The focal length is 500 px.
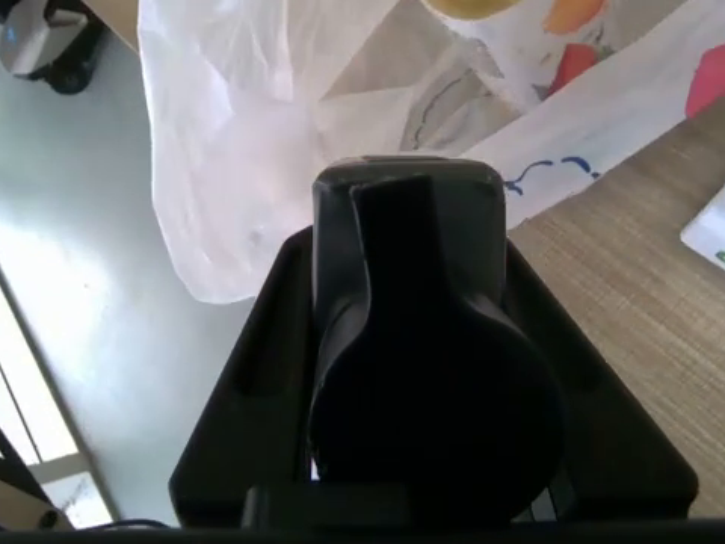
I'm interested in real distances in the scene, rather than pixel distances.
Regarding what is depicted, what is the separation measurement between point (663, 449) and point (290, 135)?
0.206 meters

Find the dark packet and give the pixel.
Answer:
(408, 257)

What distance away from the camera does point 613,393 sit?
8.3cm

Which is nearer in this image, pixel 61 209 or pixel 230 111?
pixel 230 111

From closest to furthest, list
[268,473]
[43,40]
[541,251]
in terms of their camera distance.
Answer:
[268,473]
[541,251]
[43,40]

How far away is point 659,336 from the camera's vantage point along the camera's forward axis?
8.85 inches

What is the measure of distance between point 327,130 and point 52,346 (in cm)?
192.3

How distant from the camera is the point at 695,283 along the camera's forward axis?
220 mm

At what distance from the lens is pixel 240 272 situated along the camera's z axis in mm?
226

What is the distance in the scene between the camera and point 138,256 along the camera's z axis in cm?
162.2

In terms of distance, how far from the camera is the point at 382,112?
0.927ft

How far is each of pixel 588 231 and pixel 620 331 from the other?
50 millimetres

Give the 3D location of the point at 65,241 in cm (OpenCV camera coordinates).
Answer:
(-111.4, -11.7, 181.9)

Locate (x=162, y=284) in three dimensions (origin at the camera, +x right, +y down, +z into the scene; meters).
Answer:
(-0.638, 0.040, 1.560)

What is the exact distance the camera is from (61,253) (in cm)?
182.2

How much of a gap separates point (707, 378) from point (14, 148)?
250.0 centimetres

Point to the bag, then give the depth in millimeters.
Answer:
(307,136), 250 millimeters

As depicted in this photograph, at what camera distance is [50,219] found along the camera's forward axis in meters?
1.870

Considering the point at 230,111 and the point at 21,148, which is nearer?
the point at 230,111
